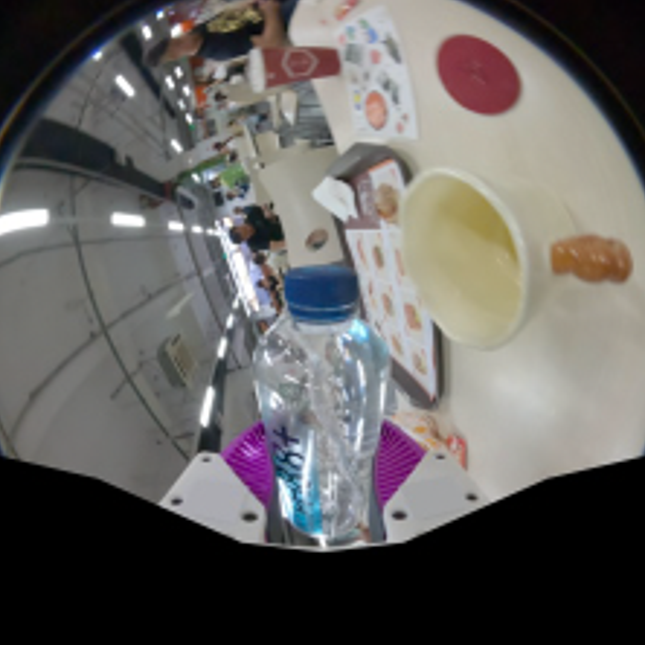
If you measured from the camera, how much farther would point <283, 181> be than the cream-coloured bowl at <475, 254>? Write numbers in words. Forty-seven centimetres
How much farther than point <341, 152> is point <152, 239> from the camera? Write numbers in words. Four hundred thirty-six centimetres
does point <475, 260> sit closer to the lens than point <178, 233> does Yep
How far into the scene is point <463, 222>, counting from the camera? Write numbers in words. Fourteen centimetres
